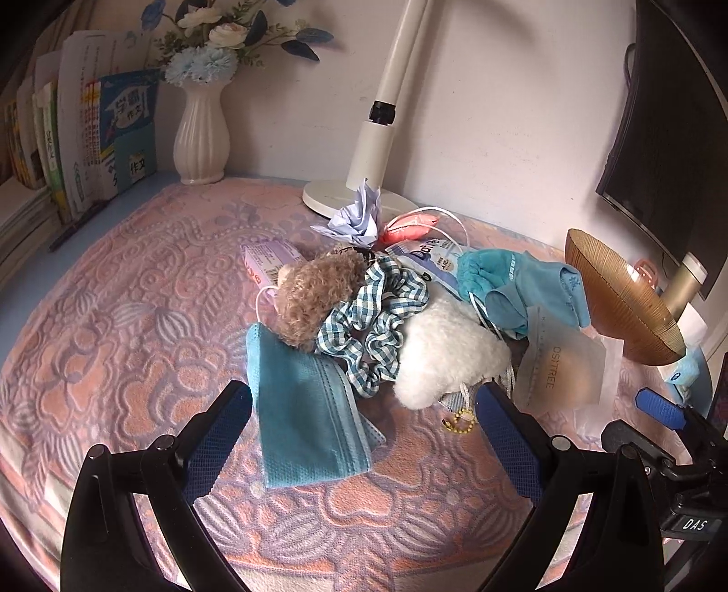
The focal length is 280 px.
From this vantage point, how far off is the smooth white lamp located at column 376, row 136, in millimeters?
Approx. 308 mm
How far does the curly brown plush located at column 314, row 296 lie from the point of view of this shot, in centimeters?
Approx. 14 cm
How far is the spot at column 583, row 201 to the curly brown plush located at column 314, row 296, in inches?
Approx. 23 in
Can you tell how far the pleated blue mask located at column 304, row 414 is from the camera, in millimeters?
Approx. 113 mm
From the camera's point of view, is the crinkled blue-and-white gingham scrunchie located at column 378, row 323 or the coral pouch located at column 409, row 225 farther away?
The coral pouch
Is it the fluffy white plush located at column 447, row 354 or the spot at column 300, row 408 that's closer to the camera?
The spot at column 300, row 408
